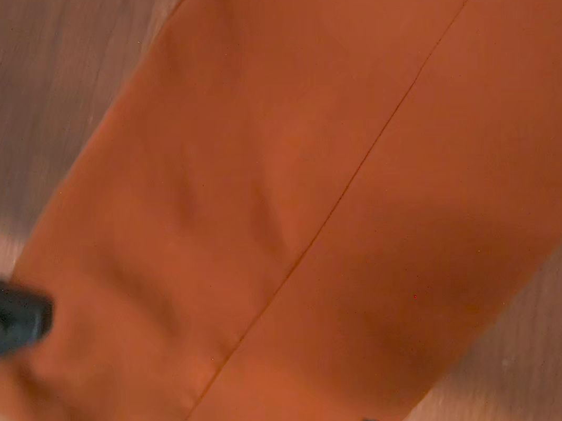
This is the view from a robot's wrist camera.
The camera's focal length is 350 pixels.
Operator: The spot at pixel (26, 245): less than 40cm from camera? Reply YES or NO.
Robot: YES
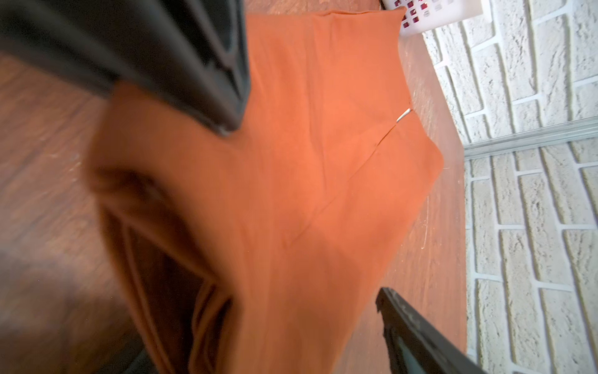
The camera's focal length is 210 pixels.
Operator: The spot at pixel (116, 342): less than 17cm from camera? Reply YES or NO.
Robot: YES
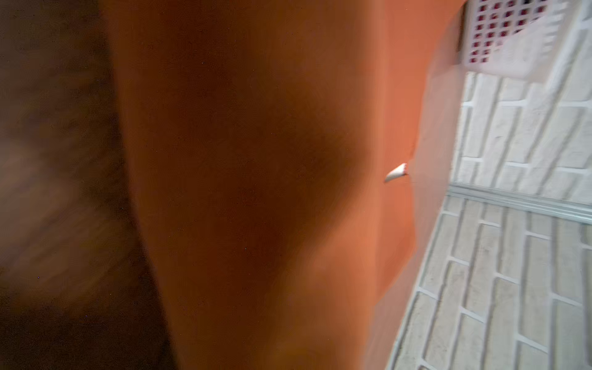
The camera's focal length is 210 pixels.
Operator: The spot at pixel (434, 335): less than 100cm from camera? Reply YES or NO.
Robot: YES
